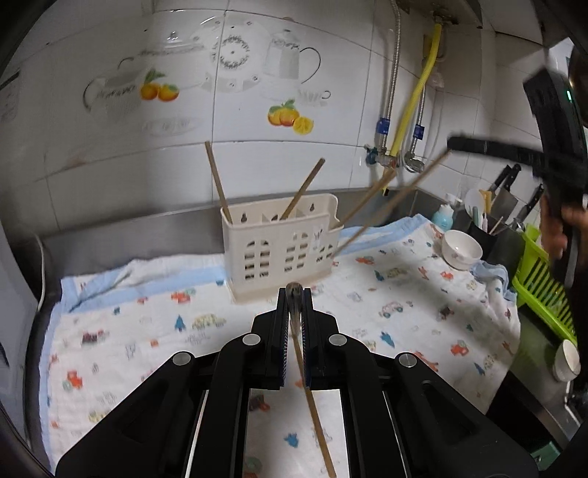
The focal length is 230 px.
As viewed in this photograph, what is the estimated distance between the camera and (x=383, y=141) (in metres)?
0.482

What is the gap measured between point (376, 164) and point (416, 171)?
0.118 meters

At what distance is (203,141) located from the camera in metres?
0.332

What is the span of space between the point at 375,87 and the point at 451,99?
31.1cm

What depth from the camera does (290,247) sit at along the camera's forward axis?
327 mm

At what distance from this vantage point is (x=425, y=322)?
0.336m

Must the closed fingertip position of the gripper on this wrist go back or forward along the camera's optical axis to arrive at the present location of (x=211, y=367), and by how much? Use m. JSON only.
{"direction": "back", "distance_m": 0.063}

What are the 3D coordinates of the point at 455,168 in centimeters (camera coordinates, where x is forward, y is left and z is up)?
(55.4, -49.5, 21.5)

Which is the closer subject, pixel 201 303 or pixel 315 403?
pixel 315 403

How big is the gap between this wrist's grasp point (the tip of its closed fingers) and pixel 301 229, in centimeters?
19.3

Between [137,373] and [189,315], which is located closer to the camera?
[137,373]

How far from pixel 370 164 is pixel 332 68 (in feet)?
0.869

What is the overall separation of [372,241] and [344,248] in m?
0.095

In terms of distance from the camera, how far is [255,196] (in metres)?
0.435

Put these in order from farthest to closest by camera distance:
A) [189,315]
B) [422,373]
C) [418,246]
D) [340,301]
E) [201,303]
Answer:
1. [418,246]
2. [340,301]
3. [201,303]
4. [189,315]
5. [422,373]

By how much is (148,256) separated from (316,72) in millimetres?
471

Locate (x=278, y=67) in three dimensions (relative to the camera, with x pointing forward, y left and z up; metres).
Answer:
(0.318, 0.032, 0.304)

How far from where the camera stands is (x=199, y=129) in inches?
12.55

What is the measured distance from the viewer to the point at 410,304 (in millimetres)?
373

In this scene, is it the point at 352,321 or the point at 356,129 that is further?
the point at 356,129

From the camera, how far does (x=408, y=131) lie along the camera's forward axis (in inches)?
20.41

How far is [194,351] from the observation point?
254mm

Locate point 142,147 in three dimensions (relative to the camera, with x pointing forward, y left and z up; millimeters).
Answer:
(281, 248, 146)

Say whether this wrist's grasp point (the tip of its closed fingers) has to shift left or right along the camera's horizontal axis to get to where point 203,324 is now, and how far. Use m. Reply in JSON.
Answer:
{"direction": "left", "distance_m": 0.136}

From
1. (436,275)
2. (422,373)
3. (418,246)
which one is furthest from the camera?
(418,246)

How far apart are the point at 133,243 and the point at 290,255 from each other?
0.905 ft

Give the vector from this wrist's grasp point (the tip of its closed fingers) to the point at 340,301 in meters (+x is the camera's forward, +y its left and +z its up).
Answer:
(0.240, -0.076, -0.073)
